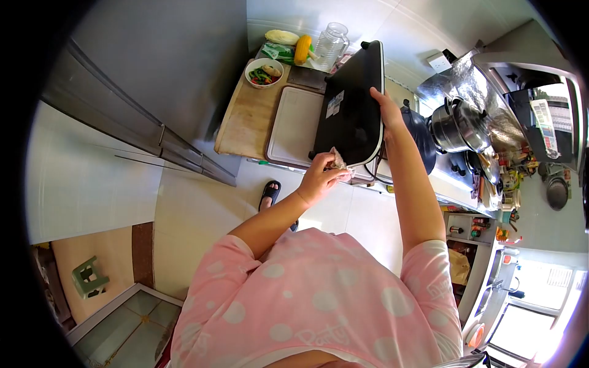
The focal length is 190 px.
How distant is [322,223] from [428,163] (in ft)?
3.616

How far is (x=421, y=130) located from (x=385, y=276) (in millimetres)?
681

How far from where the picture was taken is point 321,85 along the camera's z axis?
671 mm

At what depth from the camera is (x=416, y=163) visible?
0.316 m

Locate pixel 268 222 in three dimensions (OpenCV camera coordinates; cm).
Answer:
(-9.8, 7.4, 41.6)

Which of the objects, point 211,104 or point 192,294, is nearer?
point 192,294

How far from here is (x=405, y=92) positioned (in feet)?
2.620

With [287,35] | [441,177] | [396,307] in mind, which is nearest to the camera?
[396,307]

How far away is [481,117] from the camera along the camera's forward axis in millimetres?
514

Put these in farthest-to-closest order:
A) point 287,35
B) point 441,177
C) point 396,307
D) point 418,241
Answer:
point 441,177, point 287,35, point 418,241, point 396,307

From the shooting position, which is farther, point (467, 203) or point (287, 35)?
point (467, 203)

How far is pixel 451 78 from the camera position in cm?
60.5

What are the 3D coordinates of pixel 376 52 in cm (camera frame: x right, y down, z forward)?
(17.3, -36.5, 37.9)

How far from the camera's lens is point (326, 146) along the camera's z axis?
0.507 meters

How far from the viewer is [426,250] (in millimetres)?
281

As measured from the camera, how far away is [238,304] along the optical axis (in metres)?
0.196

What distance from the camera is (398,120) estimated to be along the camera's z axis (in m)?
0.333

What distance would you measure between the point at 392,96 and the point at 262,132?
65.2 centimetres

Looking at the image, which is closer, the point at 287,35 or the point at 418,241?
the point at 418,241

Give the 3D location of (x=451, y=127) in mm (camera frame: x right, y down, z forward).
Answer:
(660, -295, 670)

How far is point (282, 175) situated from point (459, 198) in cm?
122.9

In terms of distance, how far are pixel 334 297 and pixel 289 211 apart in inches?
9.65

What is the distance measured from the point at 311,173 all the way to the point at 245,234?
20.8cm
